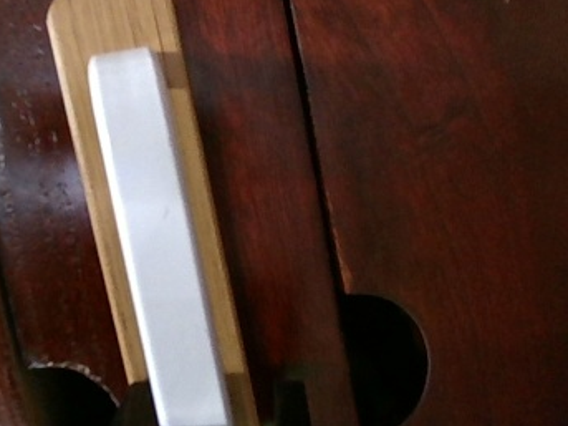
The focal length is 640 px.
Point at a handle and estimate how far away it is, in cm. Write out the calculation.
Position in the image: (156, 237)
Edges: (136, 319), (209, 304)
Size in the image = √((209 - 136)² + (319 - 304)²) = 75 px
Physical size ≈ 1.5 cm
Distance from the camera = focal length × physical size / size in the image = 640 × 1.5 / 75 = 12.8 cm
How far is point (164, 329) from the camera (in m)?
0.13
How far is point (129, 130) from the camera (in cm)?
12.6
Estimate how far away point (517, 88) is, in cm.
16.4
